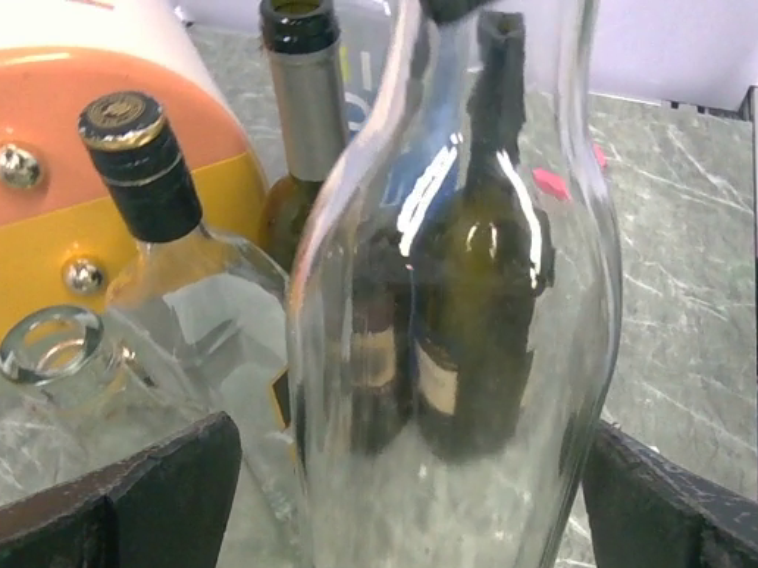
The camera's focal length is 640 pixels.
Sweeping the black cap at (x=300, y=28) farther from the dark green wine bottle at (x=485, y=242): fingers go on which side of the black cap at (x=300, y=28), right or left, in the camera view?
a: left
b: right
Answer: b
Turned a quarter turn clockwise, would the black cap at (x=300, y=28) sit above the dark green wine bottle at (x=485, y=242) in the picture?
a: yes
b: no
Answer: a
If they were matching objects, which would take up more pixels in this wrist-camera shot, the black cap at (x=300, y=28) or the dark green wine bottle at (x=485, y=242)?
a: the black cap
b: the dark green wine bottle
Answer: b
